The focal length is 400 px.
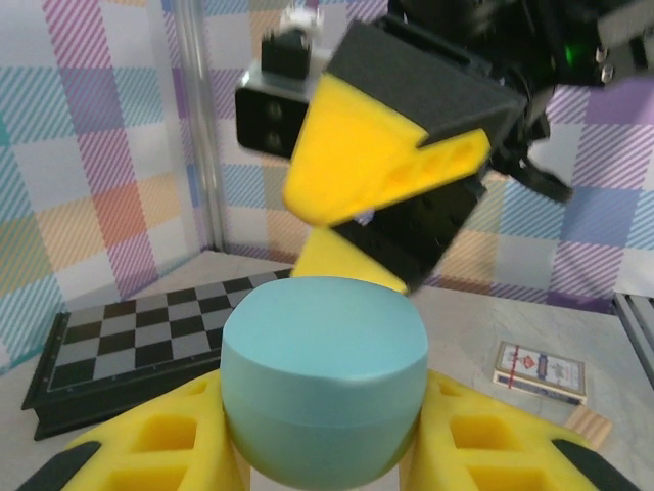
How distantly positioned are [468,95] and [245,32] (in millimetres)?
701

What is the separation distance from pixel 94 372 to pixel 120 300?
273mm

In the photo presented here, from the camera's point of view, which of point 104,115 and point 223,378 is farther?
point 104,115

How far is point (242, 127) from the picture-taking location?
205 mm

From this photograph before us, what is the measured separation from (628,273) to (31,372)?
84.0 cm

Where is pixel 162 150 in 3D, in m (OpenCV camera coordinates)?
(-0.286, -0.173, 0.722)

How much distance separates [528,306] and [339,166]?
1.908 ft

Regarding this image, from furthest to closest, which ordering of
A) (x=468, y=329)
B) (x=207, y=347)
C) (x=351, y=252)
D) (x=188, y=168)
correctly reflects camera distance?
(x=188, y=168) > (x=468, y=329) > (x=207, y=347) > (x=351, y=252)

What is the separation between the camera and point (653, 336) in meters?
0.516

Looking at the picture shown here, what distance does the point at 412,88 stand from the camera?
0.110 meters

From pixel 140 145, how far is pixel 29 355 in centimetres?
35.7

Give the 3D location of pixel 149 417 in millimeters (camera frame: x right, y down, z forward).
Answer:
(-29, 28, 66)

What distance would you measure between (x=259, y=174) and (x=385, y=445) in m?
0.765

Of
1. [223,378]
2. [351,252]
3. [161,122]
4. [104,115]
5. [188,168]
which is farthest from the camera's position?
[188,168]

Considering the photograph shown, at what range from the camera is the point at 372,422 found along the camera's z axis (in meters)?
0.061

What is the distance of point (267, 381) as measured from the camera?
0.203 feet

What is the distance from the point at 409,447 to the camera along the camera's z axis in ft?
0.232

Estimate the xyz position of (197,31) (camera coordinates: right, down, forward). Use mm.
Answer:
(-222, -387, 715)

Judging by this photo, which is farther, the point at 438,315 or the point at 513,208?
the point at 513,208

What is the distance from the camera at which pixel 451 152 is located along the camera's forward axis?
0.114m

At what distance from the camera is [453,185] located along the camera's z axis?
0.167 meters

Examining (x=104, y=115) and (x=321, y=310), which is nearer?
(x=321, y=310)

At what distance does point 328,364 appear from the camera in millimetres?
63
